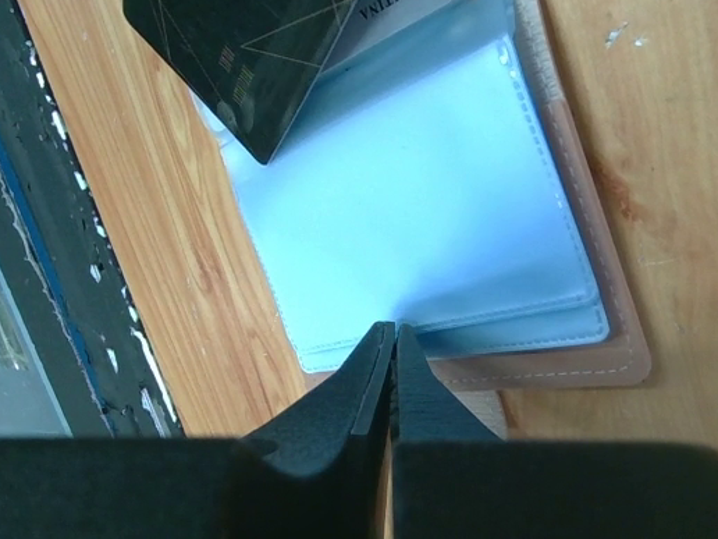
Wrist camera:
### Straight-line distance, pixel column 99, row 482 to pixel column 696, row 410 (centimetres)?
approx. 11.6 cm

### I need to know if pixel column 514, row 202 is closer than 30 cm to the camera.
yes

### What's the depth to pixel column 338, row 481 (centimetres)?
approx. 4.8 cm

